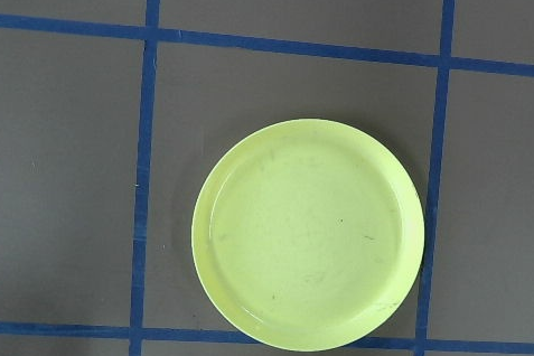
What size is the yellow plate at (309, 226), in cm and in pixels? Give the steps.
True span ≈ 18.6 cm
Edge pixels: (225, 317), (390, 152)
Span in pixels = √((390 - 225)² + (317 - 152)²) = 233 px
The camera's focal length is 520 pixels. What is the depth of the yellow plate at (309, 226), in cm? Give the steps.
Depth = focal length · true span / span in pixels = 520 · 18.6 / 233 = 41.5 cm
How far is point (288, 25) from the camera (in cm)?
41.1
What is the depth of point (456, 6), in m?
0.423
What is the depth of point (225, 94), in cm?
41.1
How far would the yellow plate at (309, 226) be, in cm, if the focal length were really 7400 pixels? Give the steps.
Depth = focal length · true span / span in pixels = 7400 · 18.6 / 233 = 590.7 cm
